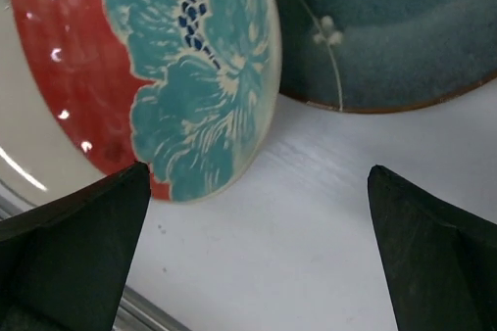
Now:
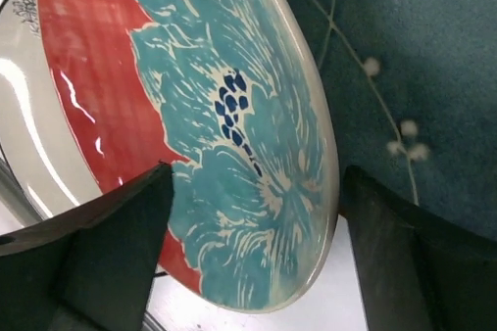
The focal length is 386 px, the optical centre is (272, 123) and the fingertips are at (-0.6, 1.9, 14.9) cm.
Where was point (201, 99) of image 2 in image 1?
[166, 18]
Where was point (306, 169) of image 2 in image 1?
[255, 37]
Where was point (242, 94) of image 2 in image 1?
[201, 2]
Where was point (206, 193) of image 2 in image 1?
[171, 107]
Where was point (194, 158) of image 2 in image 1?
[160, 77]
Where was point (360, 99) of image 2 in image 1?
[289, 6]
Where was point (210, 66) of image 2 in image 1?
out of view
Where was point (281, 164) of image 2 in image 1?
[236, 48]
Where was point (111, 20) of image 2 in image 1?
out of view
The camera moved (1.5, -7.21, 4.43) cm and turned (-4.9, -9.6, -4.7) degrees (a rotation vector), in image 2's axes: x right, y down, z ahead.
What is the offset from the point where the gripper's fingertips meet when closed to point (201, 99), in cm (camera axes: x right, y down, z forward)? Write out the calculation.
In image 1: (166, 18)
Lens distortion: small
Corrected for the turn = (166, 18) rotated by (4.9, 9.6, 4.7) degrees = (241, -20)
Disparity in y = -20 - 99 = -119 px
Pixels from centre = -20 - 123 = -143 px
Depth = (focal length * move down - pixels from centre * move ahead) / disparity = (386 * (-7.21) - (-143) * 4.43) / (-119) = (-2783.06 - (-633.49)) / (-119) = -2149.57 / (-119) = 18.1 cm
Right of the camera = (x - centre x) * depth / focal length = (201 - 272) * 18.1 / 386 = -3.3 cm
Down from the camera = (y - centre y) * depth / focal length = (99 - 123) * 18.1 / 386 = -1.1 cm
Offset = (right, down, depth) - fingertips = (-3.3, -1.1, 18.1) - (-0.6, 1.9, 14.9) = (-2.7, -3.0, 3.2) cm
Would closing now pinch that exact spot? no
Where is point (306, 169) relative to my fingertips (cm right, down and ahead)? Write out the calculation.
In image 1: (255, 37)
Lens distortion: small
Corrected for the turn = (255, 37) rotated by (4.9, 9.6, 4.7) degrees = (329, 2)
Disparity in y = 2 - 169 = -167 px
Pixels from centre = 2 - 123 = -121 px
Depth = (focal length * move down - pixels from centre * move ahead) / disparity = (386 * (-7.21) - (-121) * 4.43) / (-167) = (-2783.06 - (-536.03)) / (-167) = -2247.03 / (-167) = 13.5 cm
Right of the camera = (x - centre x) * depth / focal length = (306 - 272) * 13.5 / 386 = 1.2 cm
Down from the camera = (y - centre y) * depth / focal length = (169 - 123) * 13.5 / 386 = 1.6 cm
Offset = (right, down, depth) - fingertips = (1.2, 1.6, 13.5) - (-0.6, 1.9, 14.9) = (1.8, -0.3, -1.4) cm
Would closing now pinch that exact spot? maybe
